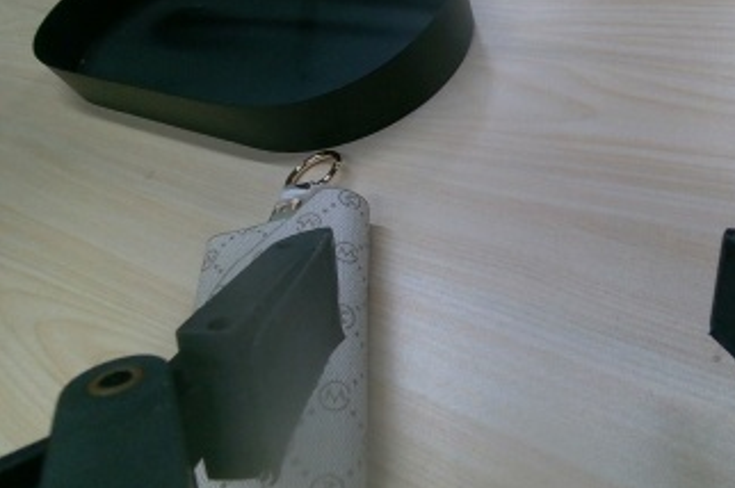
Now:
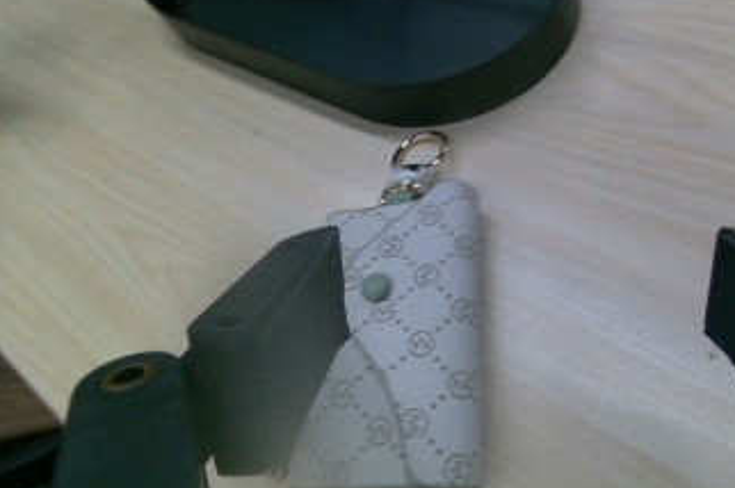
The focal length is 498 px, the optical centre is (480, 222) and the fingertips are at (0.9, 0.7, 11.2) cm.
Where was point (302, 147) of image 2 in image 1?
[195, 183]
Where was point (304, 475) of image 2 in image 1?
out of view
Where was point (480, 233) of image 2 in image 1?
[368, 242]
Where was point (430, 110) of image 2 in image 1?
[323, 130]
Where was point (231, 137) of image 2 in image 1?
[123, 183]
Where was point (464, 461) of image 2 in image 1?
[336, 482]
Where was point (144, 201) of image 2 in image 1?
[22, 258]
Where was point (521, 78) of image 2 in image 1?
[414, 92]
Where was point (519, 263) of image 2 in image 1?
[412, 269]
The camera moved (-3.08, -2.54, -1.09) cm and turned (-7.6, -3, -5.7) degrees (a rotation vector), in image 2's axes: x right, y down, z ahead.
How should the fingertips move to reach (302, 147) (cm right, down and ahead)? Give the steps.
In image 1: (195, 183)
Lens distortion: small
With the camera's turn undone = (195, 183) rotated by (7.6, 3, 5.7) degrees = (231, 91)
Parallax in x = 231 - 302 = -71 px
Pixels from centre = 231 - 480 = -249 px
Depth = (focal length × move right - pixels from centre × move ahead) / parallax = (498 × (-3.08) - (-249) × (-1.09)) / (-71) = (-1533.84 - 271.41) / (-71) = -1805.25 / (-71) = 25.4 cm
Right of the camera = (x - centre x) × depth / focal length = (302 - 480) × 25.4 / 498 = -9.1 cm
Down from the camera = (y - centre y) × depth / focal length = (147 - 222) × 25.4 / 498 = -3.8 cm
Offset = (right, down, depth) - fingertips = (-9.1, -3.8, 25.4) - (0.9, 0.7, 11.2) = (-10.0, -4.5, 14.2) cm
Between the fingers? no
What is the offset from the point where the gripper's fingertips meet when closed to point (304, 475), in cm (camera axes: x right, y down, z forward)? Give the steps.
In image 1: out of view, so can't triangulate
Estimated depth ≈ 15.7 cm
Right of the camera = (x - centre x) × depth / focal length = (304 - 480) × 15.7 / 498 = -5.5 cm
Down from the camera = (y - centre y) × depth / focal length = (475 - 222) × 15.7 / 498 = 8.0 cm
Offset = (right, down, depth) - fingertips = (-5.5, 8.0, 15.7) - (0.9, 0.7, 11.2) = (-6.4, 7.3, 4.5) cm
Between the fingers? no
